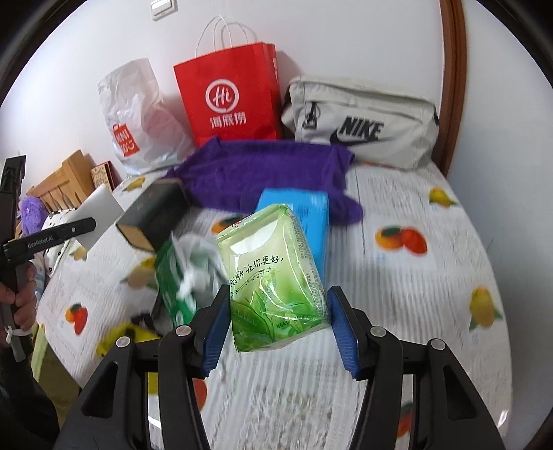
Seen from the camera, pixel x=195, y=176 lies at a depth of 44 cm.
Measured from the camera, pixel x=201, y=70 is 36 cm away.
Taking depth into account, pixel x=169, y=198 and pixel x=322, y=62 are 50 cm apart.
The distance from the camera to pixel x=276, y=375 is 18 cm.
